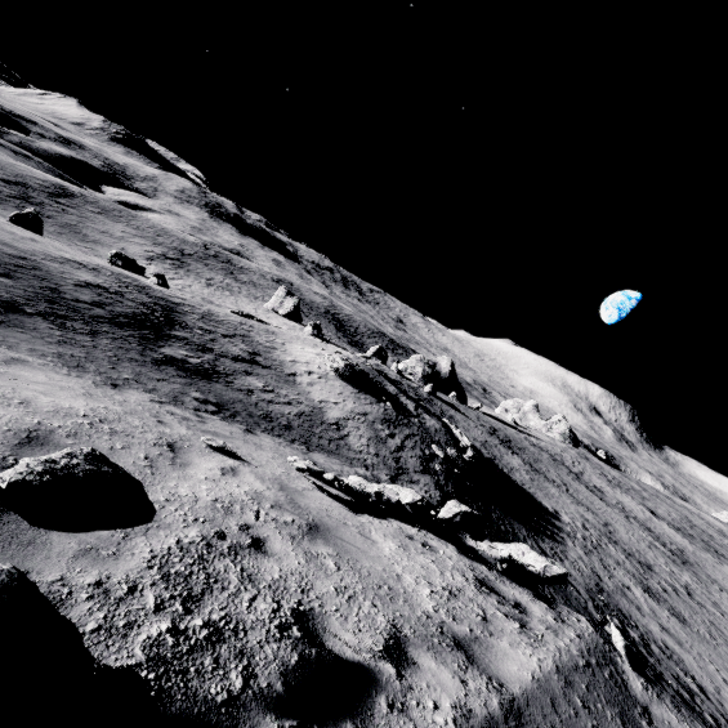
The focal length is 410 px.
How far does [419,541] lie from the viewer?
8403 mm

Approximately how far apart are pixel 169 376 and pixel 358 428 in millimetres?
11321

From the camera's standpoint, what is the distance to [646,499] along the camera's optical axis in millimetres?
78125

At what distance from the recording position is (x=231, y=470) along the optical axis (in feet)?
24.3

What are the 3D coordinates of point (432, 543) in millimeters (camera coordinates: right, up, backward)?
(1400, -3674, -8539)

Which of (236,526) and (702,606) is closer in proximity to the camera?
(236,526)

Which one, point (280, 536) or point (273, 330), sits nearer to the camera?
point (280, 536)

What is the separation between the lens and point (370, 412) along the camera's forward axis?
25.8 meters

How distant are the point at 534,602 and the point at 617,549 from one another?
35.7 m

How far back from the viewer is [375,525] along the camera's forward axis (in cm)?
871

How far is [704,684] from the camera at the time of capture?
66.7 feet

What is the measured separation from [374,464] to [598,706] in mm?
14683

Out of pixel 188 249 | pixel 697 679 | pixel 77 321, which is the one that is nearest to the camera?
pixel 77 321

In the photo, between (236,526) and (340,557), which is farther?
(340,557)

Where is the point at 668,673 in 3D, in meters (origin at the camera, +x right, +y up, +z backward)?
(13.75, -13.98, -19.03)

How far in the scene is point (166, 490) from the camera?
566 cm

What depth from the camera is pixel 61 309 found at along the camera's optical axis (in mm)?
13313

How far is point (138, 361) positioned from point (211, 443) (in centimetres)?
671

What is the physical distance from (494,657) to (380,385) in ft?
95.4

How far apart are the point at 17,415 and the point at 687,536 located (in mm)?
81924

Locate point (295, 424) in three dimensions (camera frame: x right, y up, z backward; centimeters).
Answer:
(-283, -252, -1714)

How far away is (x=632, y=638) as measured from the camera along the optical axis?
67.2 feet

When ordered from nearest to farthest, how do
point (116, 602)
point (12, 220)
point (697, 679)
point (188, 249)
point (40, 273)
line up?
point (116, 602)
point (40, 273)
point (697, 679)
point (12, 220)
point (188, 249)
